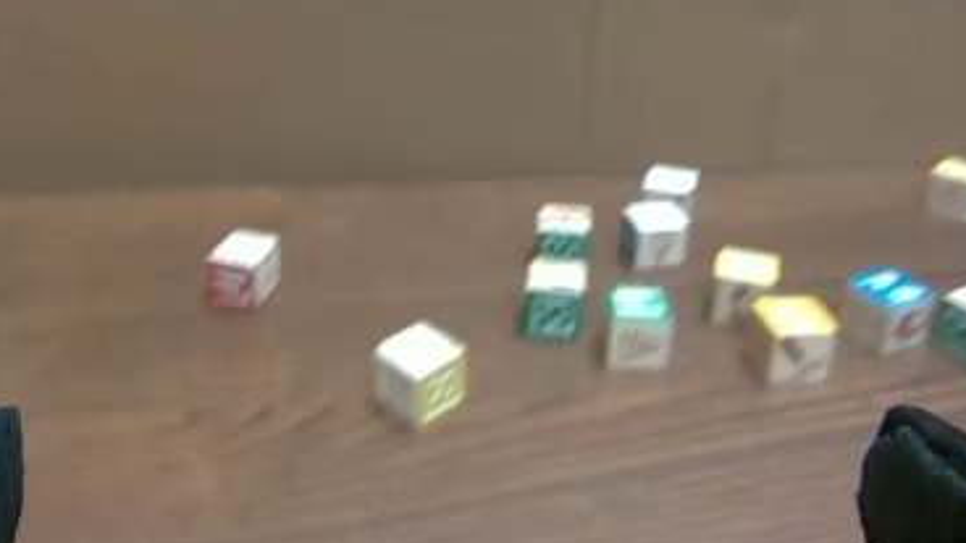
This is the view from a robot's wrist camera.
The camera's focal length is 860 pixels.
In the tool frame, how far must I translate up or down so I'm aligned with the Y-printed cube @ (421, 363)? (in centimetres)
down: 18.7
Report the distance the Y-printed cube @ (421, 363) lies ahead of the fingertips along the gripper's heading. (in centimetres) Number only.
23.8
